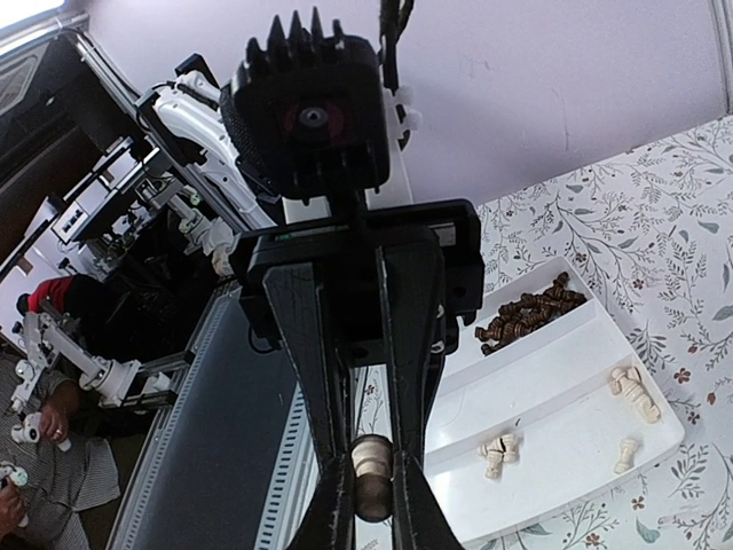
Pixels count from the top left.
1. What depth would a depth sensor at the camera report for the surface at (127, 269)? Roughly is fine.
302 centimeters, roughly.
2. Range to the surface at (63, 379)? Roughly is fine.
Roughly 76 centimeters from the viewpoint.
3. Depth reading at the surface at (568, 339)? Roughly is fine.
It's 39 centimeters away.
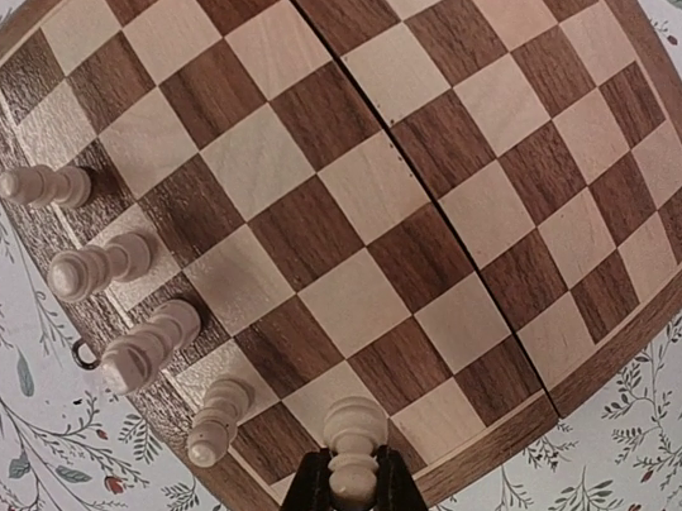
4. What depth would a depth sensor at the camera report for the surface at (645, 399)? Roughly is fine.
20 centimeters, roughly.
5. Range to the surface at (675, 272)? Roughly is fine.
Roughly 16 centimeters from the viewpoint.
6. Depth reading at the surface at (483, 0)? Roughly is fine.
It's 14 centimeters away.
